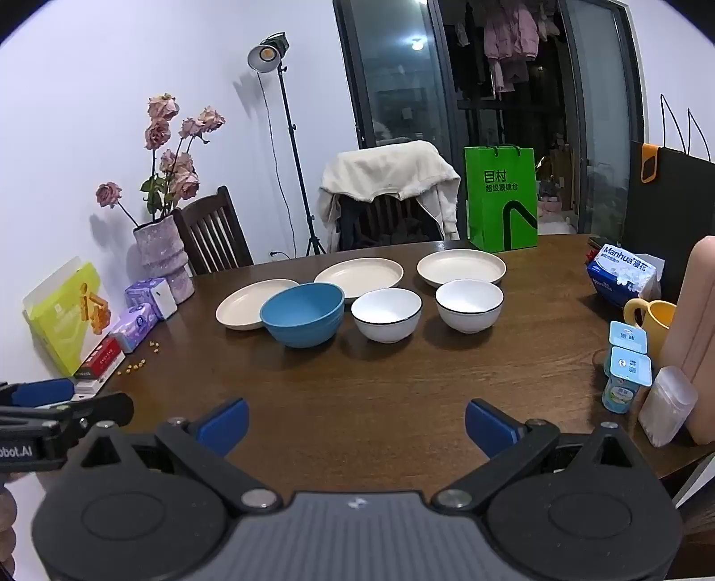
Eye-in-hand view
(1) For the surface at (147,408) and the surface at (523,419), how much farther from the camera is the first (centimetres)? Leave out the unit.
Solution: 12.1
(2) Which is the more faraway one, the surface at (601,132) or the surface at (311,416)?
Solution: surface at (601,132)
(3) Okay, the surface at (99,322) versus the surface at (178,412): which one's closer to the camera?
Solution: surface at (178,412)
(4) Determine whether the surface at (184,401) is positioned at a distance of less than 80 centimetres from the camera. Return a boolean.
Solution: true
